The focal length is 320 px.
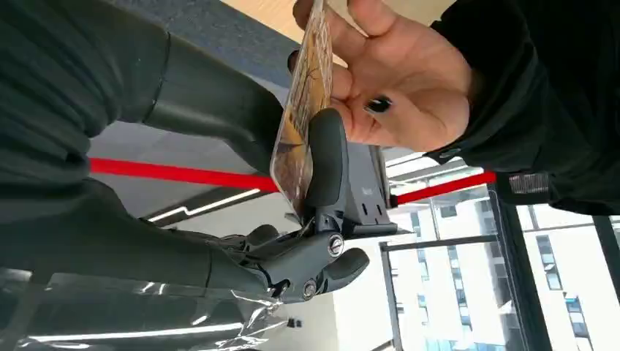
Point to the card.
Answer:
(301, 110)

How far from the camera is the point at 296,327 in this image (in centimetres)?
313.6

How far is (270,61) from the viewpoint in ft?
5.691

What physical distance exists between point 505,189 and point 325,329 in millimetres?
2540

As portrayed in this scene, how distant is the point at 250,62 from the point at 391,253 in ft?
9.318

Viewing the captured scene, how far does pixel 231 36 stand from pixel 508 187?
4.377 feet

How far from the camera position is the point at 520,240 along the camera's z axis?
2.685 m

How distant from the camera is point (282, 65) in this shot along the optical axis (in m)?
1.789

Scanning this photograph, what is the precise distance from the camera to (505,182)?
0.811 meters

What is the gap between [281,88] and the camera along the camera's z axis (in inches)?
79.80

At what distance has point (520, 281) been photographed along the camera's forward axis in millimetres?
2626

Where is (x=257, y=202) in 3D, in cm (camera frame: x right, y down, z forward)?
(-62.4, 29.6, 374.5)

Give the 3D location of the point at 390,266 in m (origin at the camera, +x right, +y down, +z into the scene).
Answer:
(0.922, 1.020, 3.632)

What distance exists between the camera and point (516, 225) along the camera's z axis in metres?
2.720

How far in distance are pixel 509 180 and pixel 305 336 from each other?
2.780m
